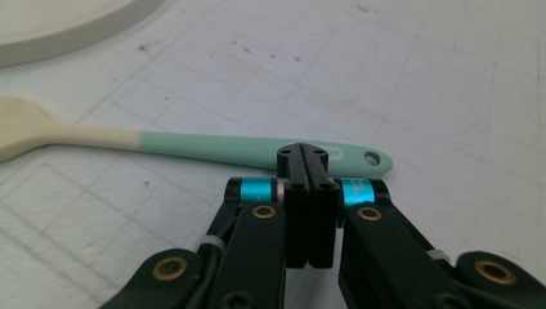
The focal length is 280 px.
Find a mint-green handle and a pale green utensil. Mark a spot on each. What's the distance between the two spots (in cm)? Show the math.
Mint-green handle: at (251, 151), depth ~ 10.3 cm
Pale green utensil: at (31, 130), depth ~ 12.0 cm
Offset in the image plane ~ 9.7 cm
Depth offset = 12.0 - 10.3 = 1.7 cm
Total distance = sqrt(offset in the image plane**2 + depth offset**2) = sqrt(9.7**2 + 1.7**2) = 9.8 cm
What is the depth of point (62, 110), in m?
0.131
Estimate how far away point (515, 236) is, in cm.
11.0
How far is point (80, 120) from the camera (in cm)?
12.9
